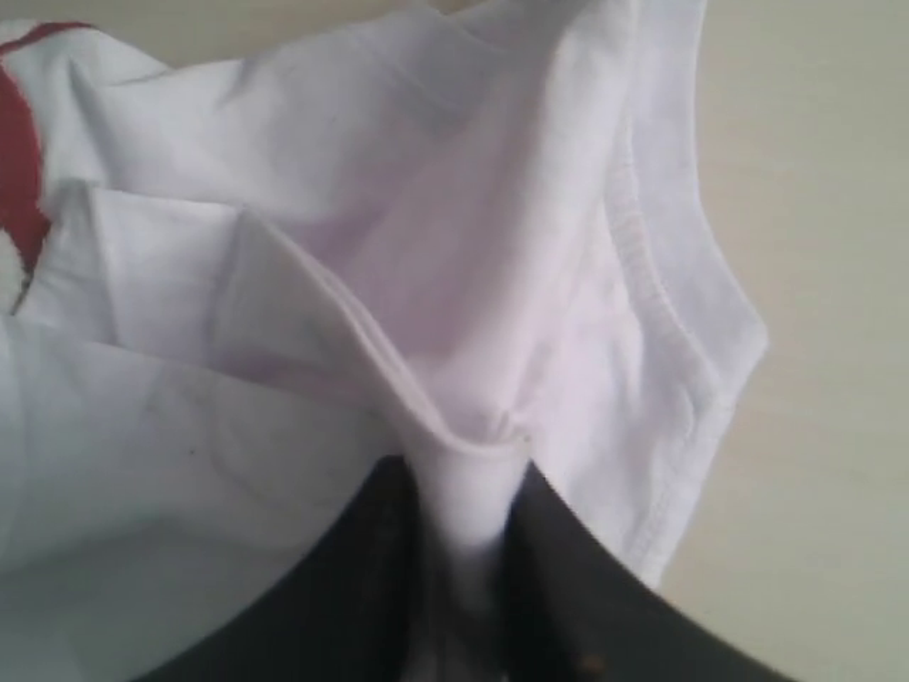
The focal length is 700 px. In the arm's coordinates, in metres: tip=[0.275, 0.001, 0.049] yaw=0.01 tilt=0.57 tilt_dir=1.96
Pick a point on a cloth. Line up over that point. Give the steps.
Cloth: at (415, 233)
Spot straight below the gripper: (461, 510)
Error right in the picture: about -0.024 m
Error up in the picture: about 0.066 m
Picture right, in the arm's axes = (cos(yaw), sin(yaw)) = (cos(0.01), sin(0.01)) = (1.000, 0.010)
Picture up, in the arm's axes = (-sin(yaw), cos(yaw)) = (-0.010, 1.000)
Move = error right * picture right + error up * picture up = -0.024 * (1.000, 0.010) + 0.066 * (-0.010, 1.000) = (-0.025, 0.066) m
New position = tip + move = (0.275, 0.001) + (-0.025, 0.066) = (0.250, 0.067) m
Distance to move = sqrt((-0.025)^2 + 0.066^2) = 0.071 m
Lined up already (within 0.02 m)? 0.071 >= 0.02, so no
